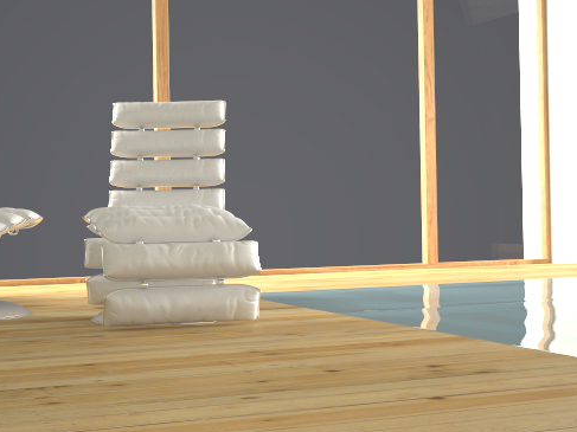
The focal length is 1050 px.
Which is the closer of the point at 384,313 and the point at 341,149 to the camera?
the point at 384,313

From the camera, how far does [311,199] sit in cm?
674

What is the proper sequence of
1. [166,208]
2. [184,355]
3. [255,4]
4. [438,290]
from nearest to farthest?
[184,355]
[166,208]
[438,290]
[255,4]

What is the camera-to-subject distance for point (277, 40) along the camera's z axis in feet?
21.8

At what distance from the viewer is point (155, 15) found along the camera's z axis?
6.27 meters

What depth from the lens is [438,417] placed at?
2.09m

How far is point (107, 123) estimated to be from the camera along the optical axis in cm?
617

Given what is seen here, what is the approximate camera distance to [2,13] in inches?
232

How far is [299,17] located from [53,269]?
223cm

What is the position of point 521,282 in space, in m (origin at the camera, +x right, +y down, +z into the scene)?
(1.25, 0.35, 5.69)

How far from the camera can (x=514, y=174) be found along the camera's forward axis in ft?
24.3

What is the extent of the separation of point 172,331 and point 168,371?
87cm

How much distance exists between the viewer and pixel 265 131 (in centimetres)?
660

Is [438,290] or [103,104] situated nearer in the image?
[438,290]

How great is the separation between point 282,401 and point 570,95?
18.6ft

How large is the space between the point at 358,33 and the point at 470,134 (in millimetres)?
1081

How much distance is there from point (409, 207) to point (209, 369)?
446 cm

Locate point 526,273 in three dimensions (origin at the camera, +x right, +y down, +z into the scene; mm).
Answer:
(1426, 347, 6380)

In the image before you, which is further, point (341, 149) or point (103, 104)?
point (341, 149)

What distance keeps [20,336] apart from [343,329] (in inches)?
42.8

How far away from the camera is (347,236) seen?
6847 mm

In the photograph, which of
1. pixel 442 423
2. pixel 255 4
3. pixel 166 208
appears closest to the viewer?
pixel 442 423

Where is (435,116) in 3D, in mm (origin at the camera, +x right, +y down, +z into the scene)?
(990, -673, 7134)
